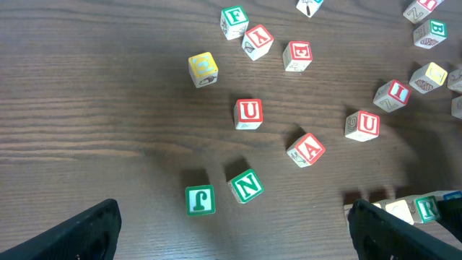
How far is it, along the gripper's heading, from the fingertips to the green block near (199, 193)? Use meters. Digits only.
0.126

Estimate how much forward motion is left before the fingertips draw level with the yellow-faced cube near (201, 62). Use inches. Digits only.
9.2

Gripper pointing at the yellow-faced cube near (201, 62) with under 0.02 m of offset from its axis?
No.

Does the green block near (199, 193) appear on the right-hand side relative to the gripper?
No.

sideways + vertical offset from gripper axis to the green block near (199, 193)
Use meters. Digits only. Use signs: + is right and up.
(-0.035, -0.100)

